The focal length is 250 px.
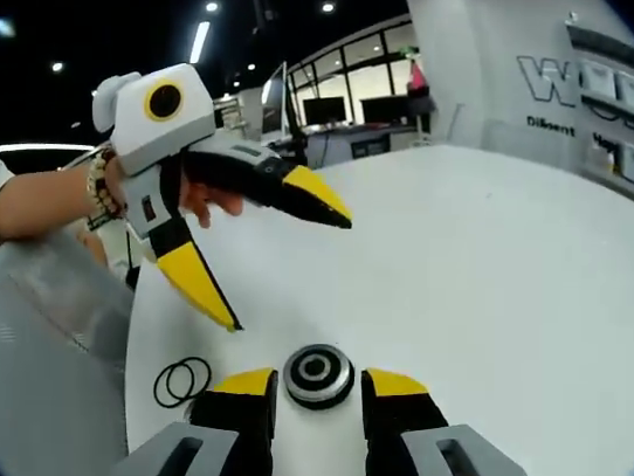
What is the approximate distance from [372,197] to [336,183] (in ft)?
0.473

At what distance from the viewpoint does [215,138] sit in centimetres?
16.4

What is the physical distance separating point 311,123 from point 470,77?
5.439ft

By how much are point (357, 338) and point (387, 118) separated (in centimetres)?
309.9

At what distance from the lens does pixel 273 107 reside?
2.420 feet

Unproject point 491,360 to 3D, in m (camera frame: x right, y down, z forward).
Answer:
(0.121, 0.084, 0.123)

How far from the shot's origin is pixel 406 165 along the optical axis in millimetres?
636

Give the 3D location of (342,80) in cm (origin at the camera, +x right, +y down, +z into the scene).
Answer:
(39.5, -255.7, 338.7)

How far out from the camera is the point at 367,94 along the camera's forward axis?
123.24 inches

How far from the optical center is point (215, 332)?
197 millimetres

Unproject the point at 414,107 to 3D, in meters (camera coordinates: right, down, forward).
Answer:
(0.906, -1.239, 1.952)

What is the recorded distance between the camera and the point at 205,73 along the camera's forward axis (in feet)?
10.783

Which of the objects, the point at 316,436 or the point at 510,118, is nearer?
the point at 316,436

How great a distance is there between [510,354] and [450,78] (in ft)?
7.605

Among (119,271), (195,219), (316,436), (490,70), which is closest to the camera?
(316,436)

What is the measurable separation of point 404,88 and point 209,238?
3245 mm

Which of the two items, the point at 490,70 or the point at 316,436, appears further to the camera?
the point at 490,70

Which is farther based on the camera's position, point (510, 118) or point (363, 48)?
point (363, 48)

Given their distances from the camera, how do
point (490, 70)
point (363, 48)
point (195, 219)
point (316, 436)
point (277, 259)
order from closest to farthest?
point (316, 436), point (277, 259), point (195, 219), point (490, 70), point (363, 48)

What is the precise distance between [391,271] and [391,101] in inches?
121.35

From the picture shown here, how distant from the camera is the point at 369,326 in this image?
180 millimetres

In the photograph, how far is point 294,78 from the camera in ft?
13.397

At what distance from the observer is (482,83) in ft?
4.588
